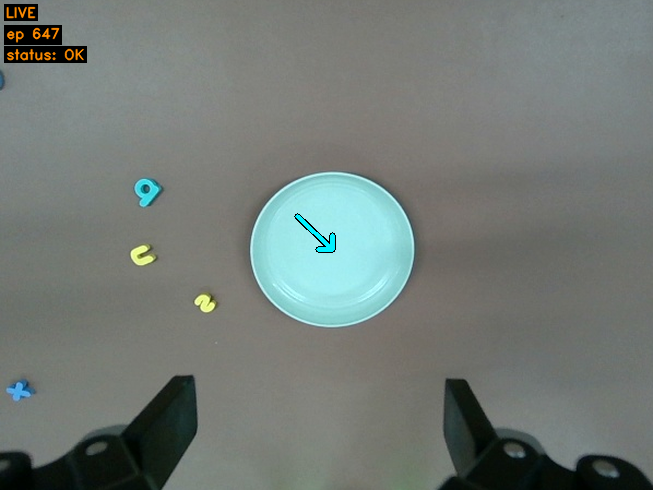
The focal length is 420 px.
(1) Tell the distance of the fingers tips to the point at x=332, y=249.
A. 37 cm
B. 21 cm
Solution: A.
